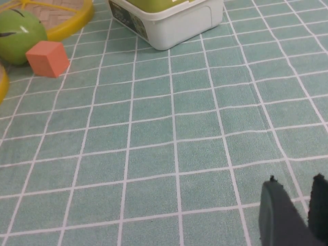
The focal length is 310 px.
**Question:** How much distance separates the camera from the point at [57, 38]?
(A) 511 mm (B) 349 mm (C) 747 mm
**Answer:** (A) 511 mm

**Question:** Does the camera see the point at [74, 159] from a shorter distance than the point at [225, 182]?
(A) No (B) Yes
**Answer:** (A) No

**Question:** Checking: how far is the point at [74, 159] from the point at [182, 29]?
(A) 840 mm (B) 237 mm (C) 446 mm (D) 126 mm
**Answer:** (B) 237 mm

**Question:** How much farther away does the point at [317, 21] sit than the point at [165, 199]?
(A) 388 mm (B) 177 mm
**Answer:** (B) 177 mm

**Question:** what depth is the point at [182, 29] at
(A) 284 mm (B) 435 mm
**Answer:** (B) 435 mm

